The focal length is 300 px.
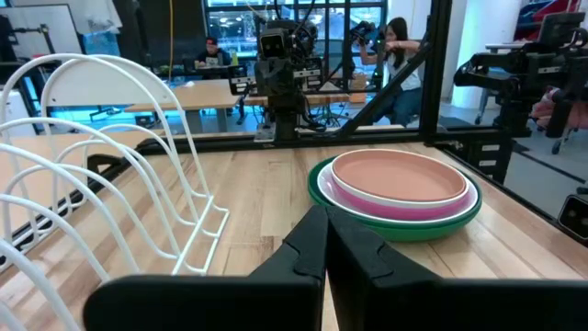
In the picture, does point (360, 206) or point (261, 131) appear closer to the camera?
point (360, 206)

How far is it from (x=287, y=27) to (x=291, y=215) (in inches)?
14.94

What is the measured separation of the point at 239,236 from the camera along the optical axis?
0.374 m

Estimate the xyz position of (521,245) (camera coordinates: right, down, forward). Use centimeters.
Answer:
(25.8, 8.9, 33.8)

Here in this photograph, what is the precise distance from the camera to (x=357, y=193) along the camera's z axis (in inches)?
15.18

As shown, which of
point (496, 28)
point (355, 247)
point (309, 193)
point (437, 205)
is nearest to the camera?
point (355, 247)

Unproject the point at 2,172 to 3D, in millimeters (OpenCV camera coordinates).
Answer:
(-585, 8, 585)

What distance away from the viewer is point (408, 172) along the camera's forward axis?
476 mm

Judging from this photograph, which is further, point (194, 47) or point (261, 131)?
point (194, 47)

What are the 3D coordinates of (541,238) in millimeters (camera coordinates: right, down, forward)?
(290, 83, 349)

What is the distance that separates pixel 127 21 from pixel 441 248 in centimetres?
449.6

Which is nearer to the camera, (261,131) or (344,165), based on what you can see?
(344,165)

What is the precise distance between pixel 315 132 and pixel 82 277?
0.538 metres

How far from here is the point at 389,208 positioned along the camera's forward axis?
366mm

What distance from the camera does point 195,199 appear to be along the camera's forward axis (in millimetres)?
464

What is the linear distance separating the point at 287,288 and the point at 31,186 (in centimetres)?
68.2

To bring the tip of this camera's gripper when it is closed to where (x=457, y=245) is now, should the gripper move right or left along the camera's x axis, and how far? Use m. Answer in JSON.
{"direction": "right", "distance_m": 0.178}

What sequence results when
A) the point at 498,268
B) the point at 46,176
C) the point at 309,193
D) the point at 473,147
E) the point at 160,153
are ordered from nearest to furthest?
1. the point at 498,268
2. the point at 309,193
3. the point at 46,176
4. the point at 160,153
5. the point at 473,147

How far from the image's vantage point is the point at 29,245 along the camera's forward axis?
0.369 metres

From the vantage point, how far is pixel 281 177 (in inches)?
20.42

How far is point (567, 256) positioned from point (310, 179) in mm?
317

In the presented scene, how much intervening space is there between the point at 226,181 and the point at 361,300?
468mm

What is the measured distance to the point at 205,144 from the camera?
0.684 metres

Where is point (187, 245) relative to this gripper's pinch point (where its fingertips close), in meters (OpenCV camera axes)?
(-0.139, 0.073, 0.242)

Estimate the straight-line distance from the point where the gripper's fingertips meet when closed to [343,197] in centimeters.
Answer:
30.4

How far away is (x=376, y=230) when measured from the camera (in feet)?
1.200

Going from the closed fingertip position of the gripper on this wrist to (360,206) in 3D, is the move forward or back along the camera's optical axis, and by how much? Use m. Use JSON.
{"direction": "forward", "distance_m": 0.278}
